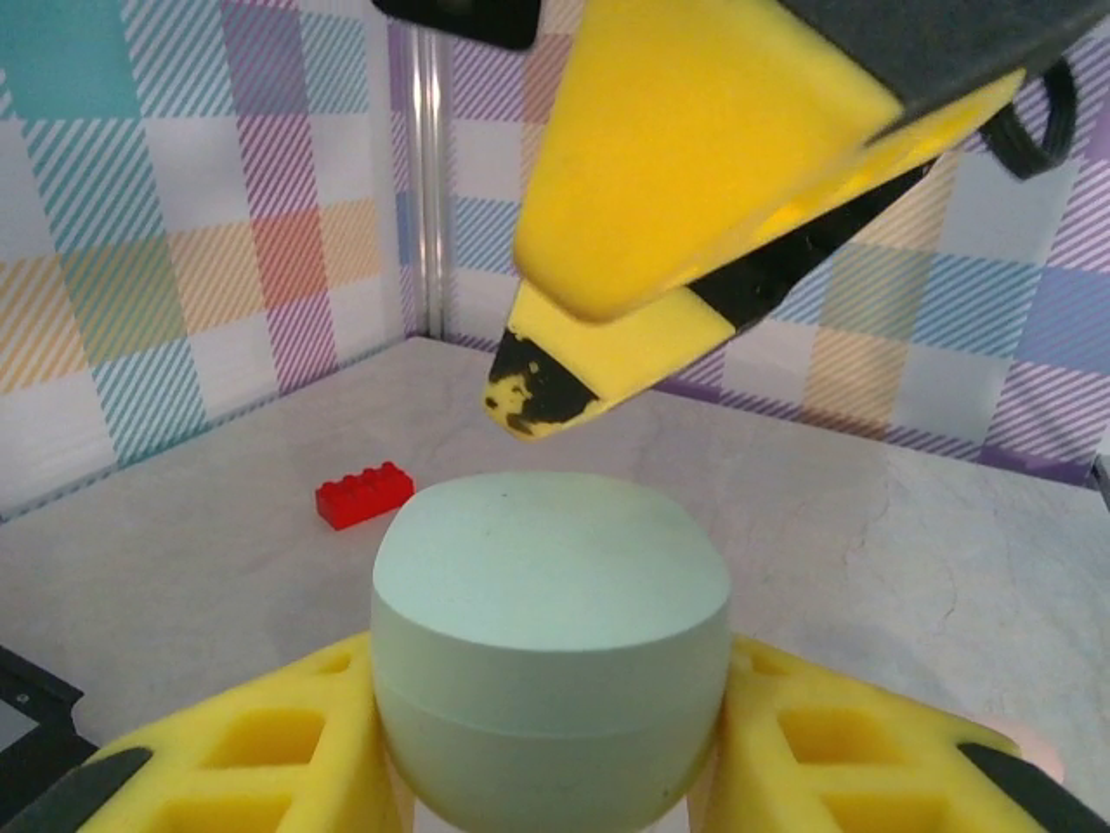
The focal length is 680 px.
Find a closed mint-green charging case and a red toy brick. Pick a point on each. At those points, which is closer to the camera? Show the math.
Closed mint-green charging case: at (554, 642), depth ≈ 5.7 cm
Red toy brick: at (365, 493), depth ≈ 48.4 cm
Depths: 5.7 < 48.4
Answer: closed mint-green charging case
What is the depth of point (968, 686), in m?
0.368
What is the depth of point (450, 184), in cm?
83.4
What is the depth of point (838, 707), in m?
0.066
